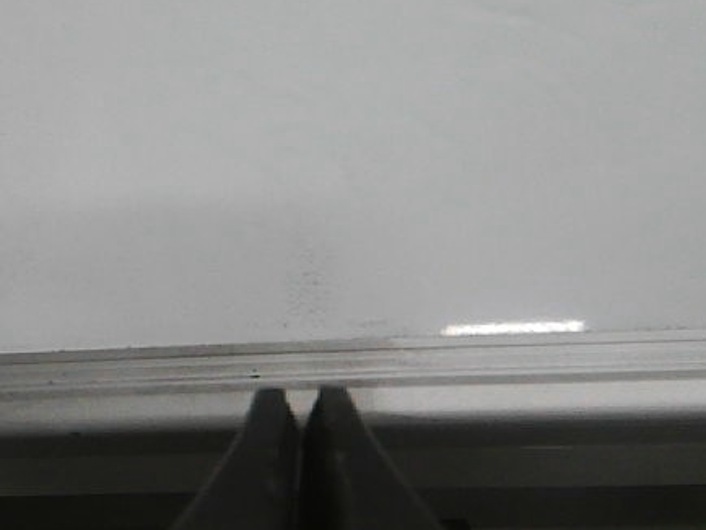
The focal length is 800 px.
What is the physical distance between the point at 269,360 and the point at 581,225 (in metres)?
0.08

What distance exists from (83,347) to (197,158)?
0.06m

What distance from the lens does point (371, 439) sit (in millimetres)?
98

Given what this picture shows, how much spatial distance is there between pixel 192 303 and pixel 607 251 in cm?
10.0

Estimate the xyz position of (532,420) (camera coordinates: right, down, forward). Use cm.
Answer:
(4.1, 3.6, 19.1)

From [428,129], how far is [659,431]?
0.286 ft

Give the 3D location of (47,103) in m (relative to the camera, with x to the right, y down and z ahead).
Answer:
(-0.079, -0.042, 0.202)

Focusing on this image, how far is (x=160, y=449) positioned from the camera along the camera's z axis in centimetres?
19.6

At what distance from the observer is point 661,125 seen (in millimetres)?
193

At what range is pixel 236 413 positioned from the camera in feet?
0.63

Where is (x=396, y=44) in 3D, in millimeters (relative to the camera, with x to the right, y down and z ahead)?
(11, -55, 197)

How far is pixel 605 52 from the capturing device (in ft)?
0.64

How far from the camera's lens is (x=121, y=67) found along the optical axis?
20.1 cm

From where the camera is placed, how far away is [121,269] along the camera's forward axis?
0.654 feet

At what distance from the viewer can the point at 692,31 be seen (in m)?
0.19

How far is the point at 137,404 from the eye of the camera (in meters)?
0.20

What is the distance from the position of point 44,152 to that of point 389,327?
0.10 metres
